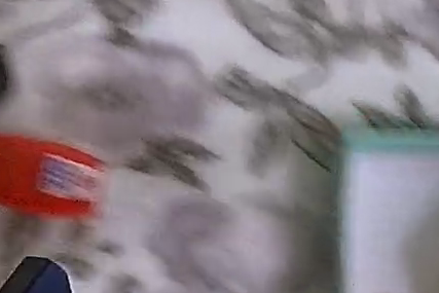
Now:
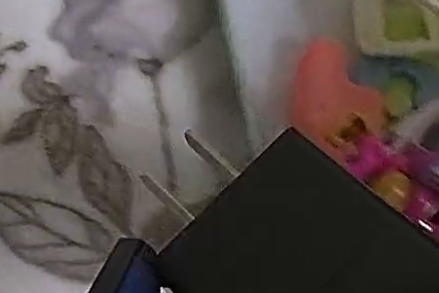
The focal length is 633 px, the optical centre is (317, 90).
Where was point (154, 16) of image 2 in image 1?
[261, 250]
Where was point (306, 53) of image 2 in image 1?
out of view
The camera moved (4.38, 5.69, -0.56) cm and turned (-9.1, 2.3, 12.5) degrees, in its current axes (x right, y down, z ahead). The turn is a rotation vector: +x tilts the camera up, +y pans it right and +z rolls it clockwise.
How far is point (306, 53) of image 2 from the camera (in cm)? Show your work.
Match in image 1: out of view, so can't triangulate
Depth ~ 22.3 cm
